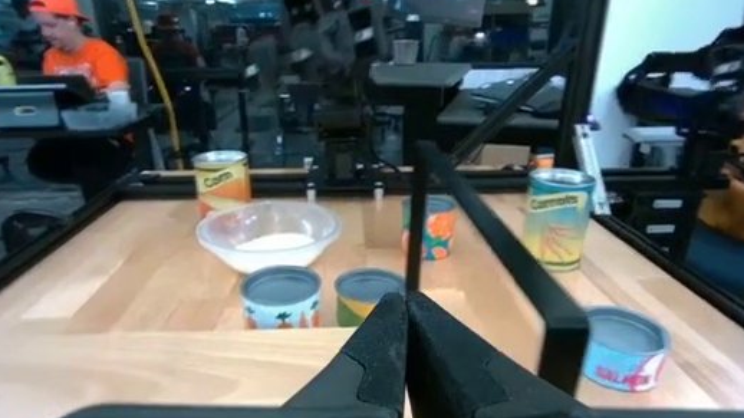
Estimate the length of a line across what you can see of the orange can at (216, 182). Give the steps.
True span ≈ 6.4 cm
Edge pixels: (197, 185), (248, 178)
Span in pixels = √((248 - 197)² + (185 - 178)²) = 51 px
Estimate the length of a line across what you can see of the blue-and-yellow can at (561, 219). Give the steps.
True span ≈ 6.2 cm
Edge pixels: (526, 215), (587, 223)
Span in pixels = √((587 - 526)² + (223 - 215)²) = 62 px
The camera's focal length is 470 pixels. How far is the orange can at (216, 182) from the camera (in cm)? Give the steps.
Depth = focal length × true span / span in pixels = 470 × 6.4 / 51 = 59.0 cm
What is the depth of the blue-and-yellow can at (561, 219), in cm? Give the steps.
Depth = focal length × true span / span in pixels = 470 × 6.2 / 62 = 47.0 cm
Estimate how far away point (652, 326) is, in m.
0.354
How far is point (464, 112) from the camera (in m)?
1.091
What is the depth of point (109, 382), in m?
0.282
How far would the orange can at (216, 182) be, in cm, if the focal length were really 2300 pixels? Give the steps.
Depth = focal length × true span / span in pixels = 2300 × 6.4 / 51 = 288.6 cm
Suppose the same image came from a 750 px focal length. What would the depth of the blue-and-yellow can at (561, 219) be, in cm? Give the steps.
Depth = focal length × true span / span in pixels = 750 × 6.2 / 62 = 75.0 cm
